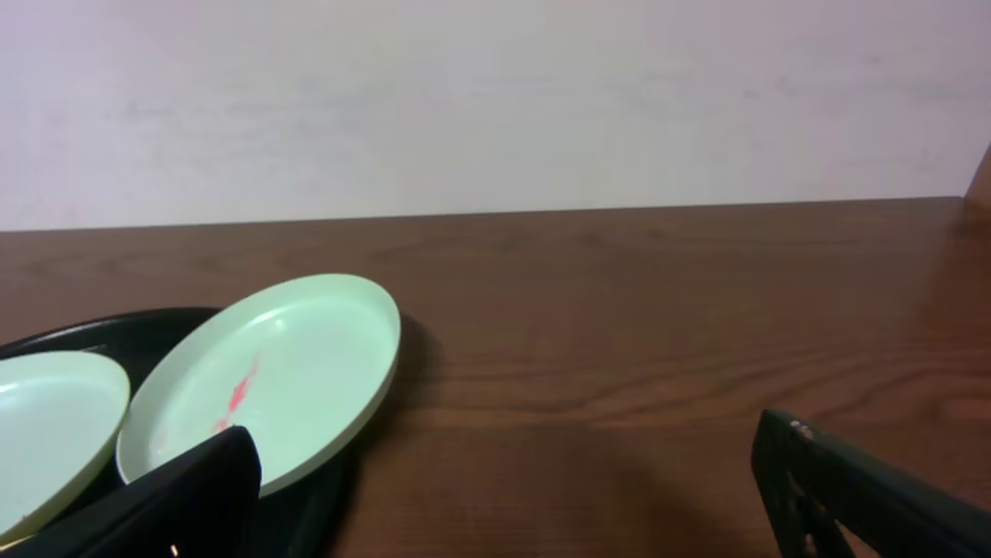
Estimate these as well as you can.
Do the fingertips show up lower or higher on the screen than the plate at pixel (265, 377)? Lower
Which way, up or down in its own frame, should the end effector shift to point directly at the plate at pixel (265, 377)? Down
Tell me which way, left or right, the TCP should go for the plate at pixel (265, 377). Left
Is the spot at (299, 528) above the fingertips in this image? No
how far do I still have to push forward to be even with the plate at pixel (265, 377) 21.0cm
